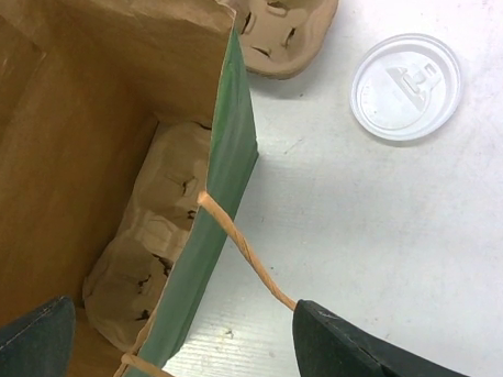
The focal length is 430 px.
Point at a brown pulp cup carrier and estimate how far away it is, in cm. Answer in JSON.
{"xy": [281, 24], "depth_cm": 40.3}
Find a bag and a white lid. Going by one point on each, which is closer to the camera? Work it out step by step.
Bag: at (56, 87), depth ≈ 26.0 cm
White lid: at (405, 92), depth ≈ 39.0 cm
Depths: 26.0 < 39.0
Answer: bag
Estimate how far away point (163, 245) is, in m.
0.383
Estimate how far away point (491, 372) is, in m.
0.386
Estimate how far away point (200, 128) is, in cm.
38.8
